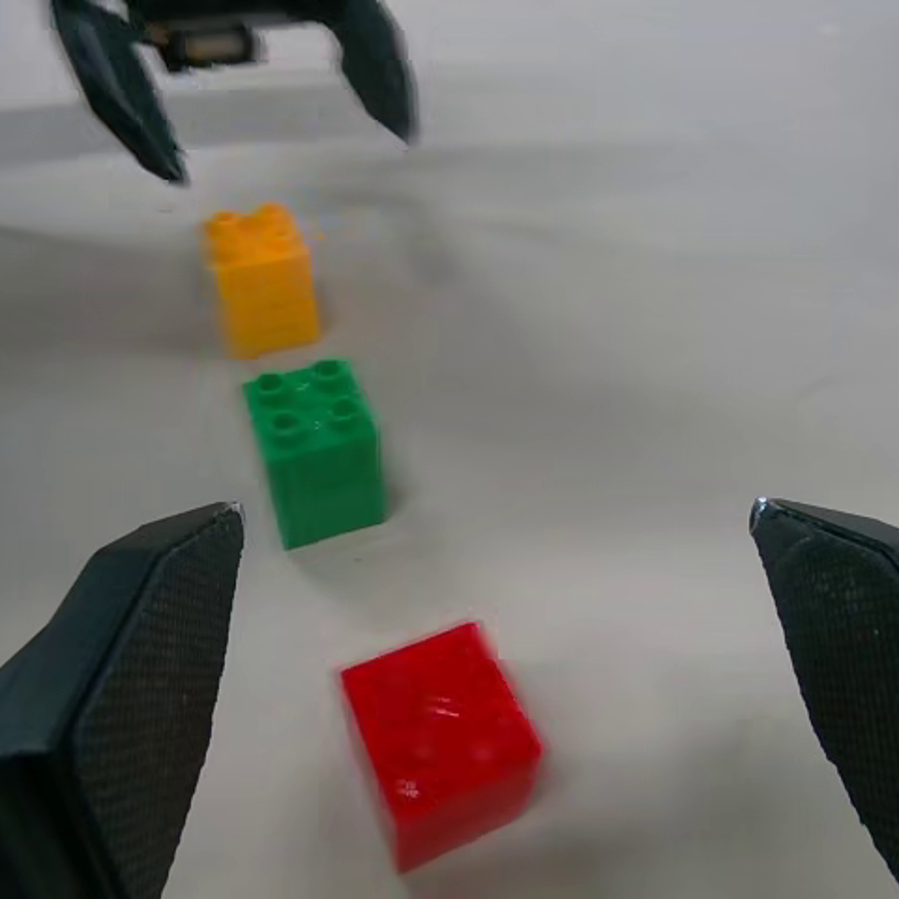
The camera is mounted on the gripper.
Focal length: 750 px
Prompt: Suppose the frame gets spun around a half turn. Would the green cube at (311, 412) then be to the left or right of the red cube at (452, 750)?
Response: right

Prompt: If a divider is placed between the red cube at (452, 750) and the green cube at (311, 412), on which side of it in the image does the green cube at (311, 412) end up, left or right?
Response: left

